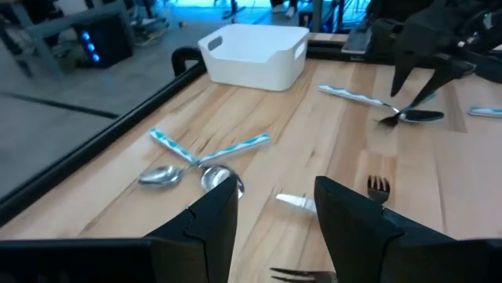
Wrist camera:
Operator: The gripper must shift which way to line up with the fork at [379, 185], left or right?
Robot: Right for the fork at [379, 185].
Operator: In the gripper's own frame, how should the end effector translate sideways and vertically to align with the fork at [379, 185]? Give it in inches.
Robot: Shift 5.0 inches to the right and 3.3 inches down.
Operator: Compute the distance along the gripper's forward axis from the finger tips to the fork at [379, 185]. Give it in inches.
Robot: Around 5.9 inches to go.
